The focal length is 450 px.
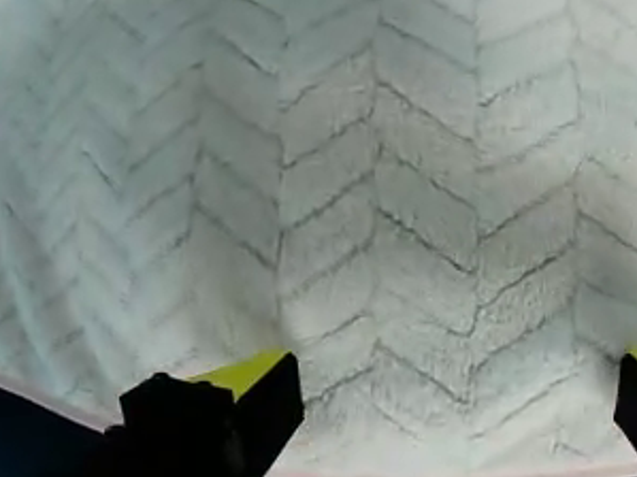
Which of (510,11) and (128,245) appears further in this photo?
(128,245)

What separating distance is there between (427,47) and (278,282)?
0.251ft

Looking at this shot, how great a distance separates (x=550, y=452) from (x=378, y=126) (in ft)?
0.333

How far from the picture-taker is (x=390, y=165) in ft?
0.376

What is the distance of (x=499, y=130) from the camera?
10.5cm

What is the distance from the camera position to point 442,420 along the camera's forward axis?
110mm

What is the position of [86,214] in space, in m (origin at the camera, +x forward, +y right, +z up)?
(0.154, -0.090, 0.007)

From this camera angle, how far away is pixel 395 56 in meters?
0.116

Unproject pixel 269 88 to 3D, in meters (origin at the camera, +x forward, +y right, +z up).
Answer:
(0.128, -0.016, 0.043)

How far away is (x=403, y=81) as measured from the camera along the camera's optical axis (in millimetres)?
114

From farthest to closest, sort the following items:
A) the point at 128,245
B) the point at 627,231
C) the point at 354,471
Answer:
the point at 128,245 → the point at 354,471 → the point at 627,231

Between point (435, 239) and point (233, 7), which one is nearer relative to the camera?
point (435, 239)

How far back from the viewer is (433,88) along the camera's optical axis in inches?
4.39

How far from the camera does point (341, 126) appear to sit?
0.392ft

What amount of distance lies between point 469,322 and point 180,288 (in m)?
0.087

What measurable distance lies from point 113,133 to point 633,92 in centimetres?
16.9

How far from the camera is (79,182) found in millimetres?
155

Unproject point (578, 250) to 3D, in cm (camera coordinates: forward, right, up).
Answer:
(9.9, 6.4, -0.4)

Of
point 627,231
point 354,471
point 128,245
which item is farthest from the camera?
point 128,245

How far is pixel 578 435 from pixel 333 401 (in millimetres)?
68

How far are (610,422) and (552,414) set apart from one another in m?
0.018

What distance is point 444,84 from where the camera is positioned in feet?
0.363

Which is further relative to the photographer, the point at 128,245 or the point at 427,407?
the point at 128,245
